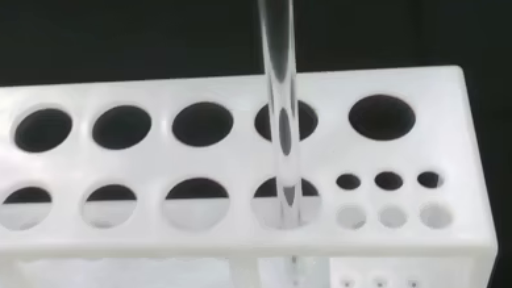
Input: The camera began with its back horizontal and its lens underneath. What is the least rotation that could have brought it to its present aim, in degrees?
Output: 37
